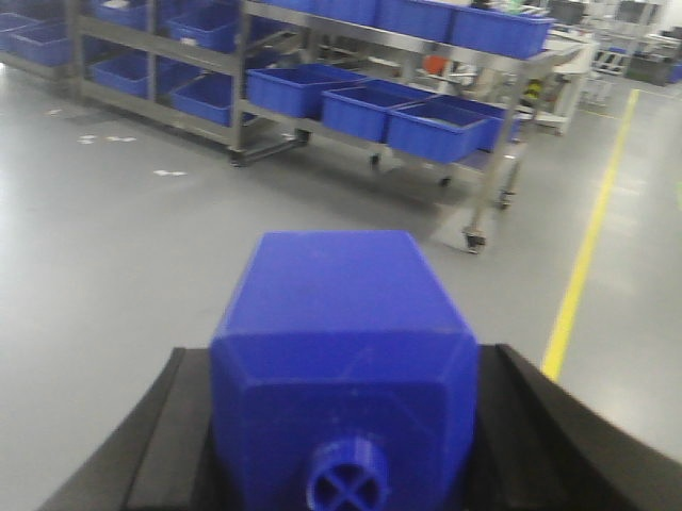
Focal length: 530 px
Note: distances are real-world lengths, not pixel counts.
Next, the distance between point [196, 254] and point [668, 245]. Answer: 241.5 centimeters
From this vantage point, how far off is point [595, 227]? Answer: 290.5 centimeters
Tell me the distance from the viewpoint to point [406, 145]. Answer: 234.1 centimeters
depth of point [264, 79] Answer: 268.4 centimeters
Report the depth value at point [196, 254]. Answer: 214.0 centimeters
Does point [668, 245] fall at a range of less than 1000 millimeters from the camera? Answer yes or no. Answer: no
